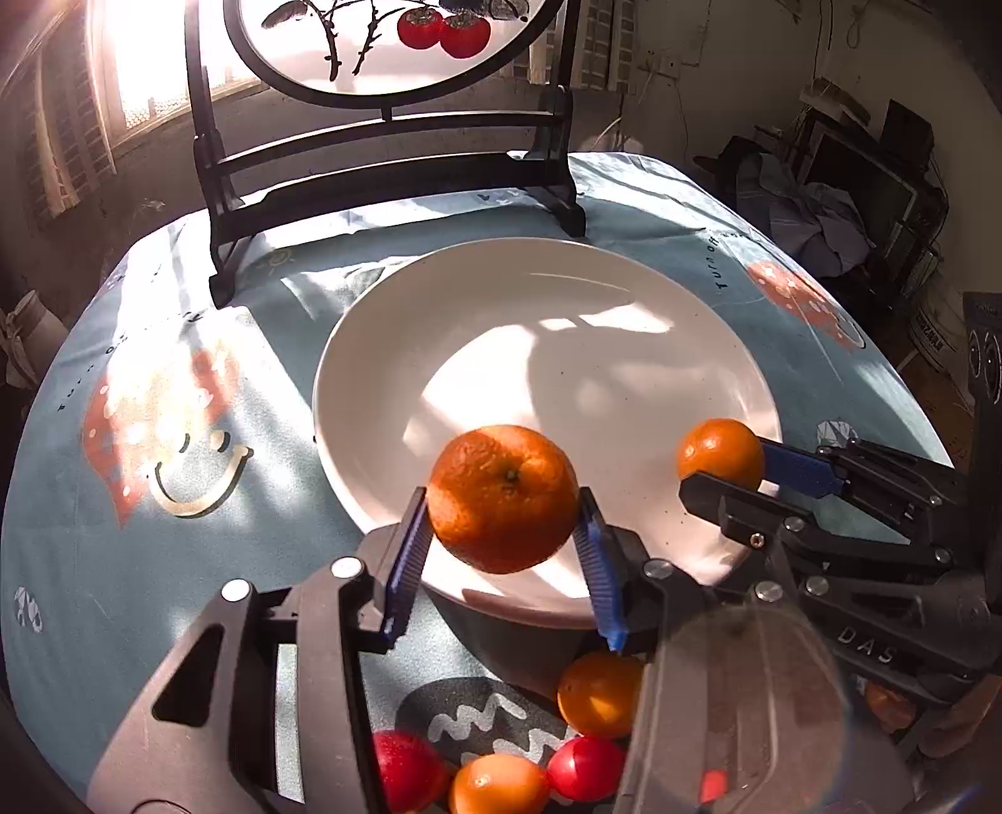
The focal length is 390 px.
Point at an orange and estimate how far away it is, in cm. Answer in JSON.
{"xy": [502, 487], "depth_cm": 9.8}
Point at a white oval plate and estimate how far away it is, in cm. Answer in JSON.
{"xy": [575, 343], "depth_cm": 24.5}
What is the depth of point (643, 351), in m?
0.24
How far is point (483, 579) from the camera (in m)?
0.13
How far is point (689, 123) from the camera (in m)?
0.89
